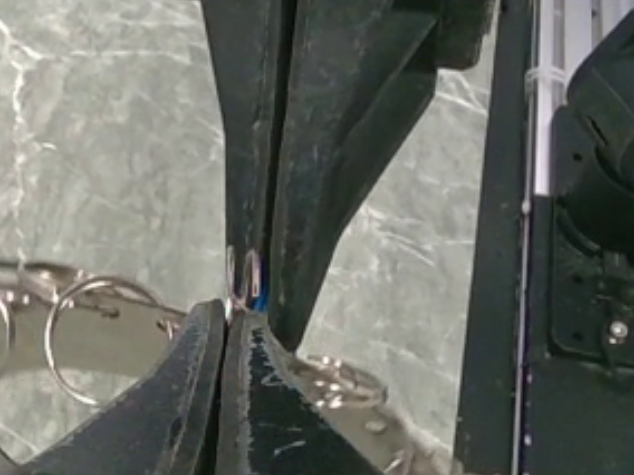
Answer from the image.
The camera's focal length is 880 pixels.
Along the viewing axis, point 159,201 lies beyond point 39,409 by 9.1 cm.
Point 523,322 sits 51.6 cm from the camera.
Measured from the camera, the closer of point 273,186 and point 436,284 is point 273,186.
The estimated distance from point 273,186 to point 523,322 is 37.6 cm.
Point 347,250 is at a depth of 53.2 cm.
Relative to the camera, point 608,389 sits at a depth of 48.9 cm.
